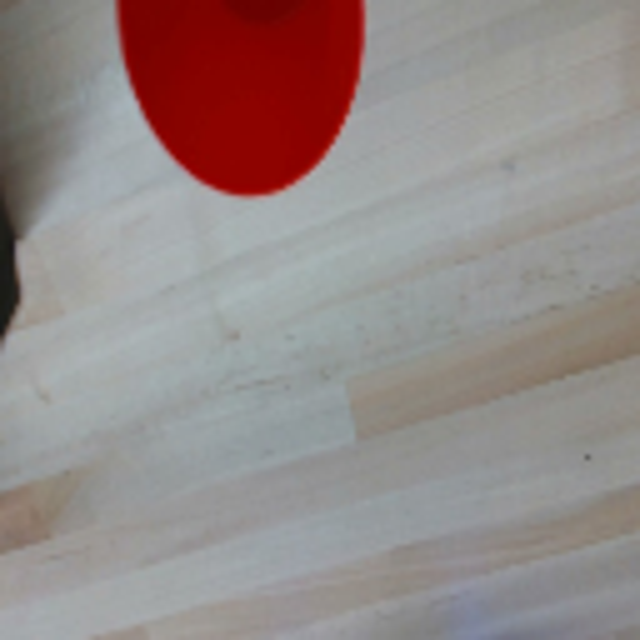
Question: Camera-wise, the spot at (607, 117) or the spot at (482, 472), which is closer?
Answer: The spot at (607, 117) is closer.

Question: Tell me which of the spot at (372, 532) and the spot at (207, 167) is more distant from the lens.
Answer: Looks like the spot at (372, 532).

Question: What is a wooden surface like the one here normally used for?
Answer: A flat wooden surface like this is normally used as a tabletop, worktop or floor.

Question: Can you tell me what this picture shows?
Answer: It shows a smooth, rounded red object, possibly a cup, partly cut off by the top edge above a pale wooden surface made of strips, with a bit of something dark at the left edge.

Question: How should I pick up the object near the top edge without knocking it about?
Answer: Grip it gently by its sides and lift it straight up, without squeezing hard enough to deform it.

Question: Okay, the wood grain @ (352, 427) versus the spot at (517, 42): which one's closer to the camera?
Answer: The spot at (517, 42) is in front.

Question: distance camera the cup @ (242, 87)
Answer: About 224 mm.

